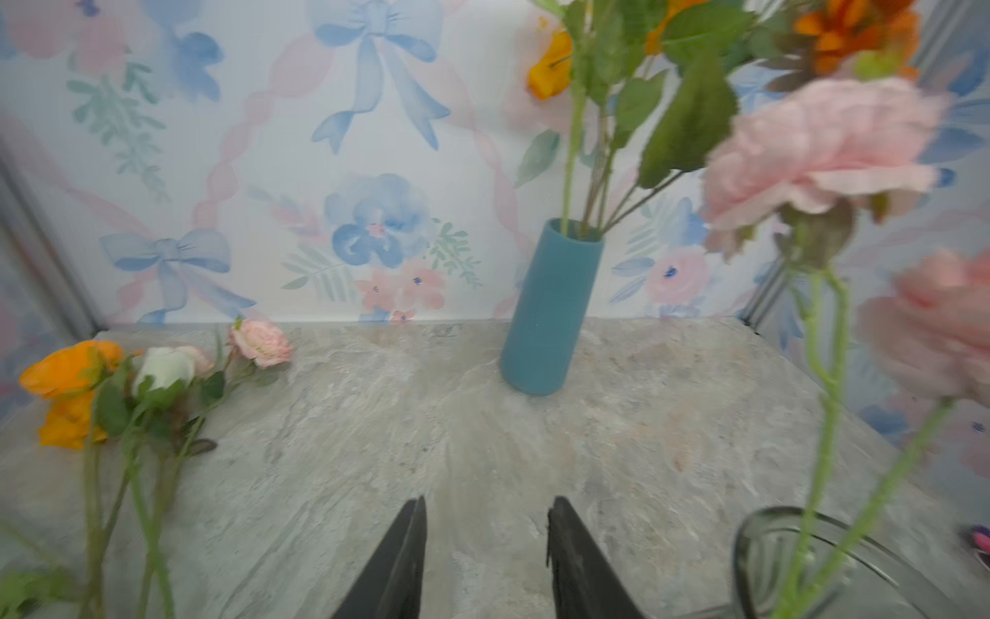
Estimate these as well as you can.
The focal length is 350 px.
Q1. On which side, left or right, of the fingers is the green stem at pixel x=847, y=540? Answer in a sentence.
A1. Aligning the TCP with the green stem at pixel x=847, y=540 requires a shift to the right.

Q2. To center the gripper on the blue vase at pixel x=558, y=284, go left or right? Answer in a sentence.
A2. For alignment with the blue vase at pixel x=558, y=284, the direction of travel is right.

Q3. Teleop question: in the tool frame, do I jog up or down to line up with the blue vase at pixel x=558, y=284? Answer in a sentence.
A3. In the gripper's frame, the vertical direction toward the blue vase at pixel x=558, y=284 is down.

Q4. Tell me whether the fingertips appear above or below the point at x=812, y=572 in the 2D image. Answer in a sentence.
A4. The fingertips appear above the point at x=812, y=572 in the 2D image.

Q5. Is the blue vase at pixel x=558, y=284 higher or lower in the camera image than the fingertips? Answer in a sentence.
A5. In the camera image, the blue vase at pixel x=558, y=284 appears higher than the fingertips.

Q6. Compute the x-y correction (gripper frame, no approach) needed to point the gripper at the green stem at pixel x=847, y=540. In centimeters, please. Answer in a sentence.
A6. The sideways and vertical offset from the gripper's axis to the green stem at pixel x=847, y=540 is 16.2 cm right and 6.4 cm down.

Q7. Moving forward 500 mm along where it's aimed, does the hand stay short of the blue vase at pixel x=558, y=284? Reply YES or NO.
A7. NO

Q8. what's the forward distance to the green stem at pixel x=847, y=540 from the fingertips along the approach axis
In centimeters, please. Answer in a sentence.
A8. The approach depth from the fingertips to the green stem at pixel x=847, y=540 is about 3.2 cm.

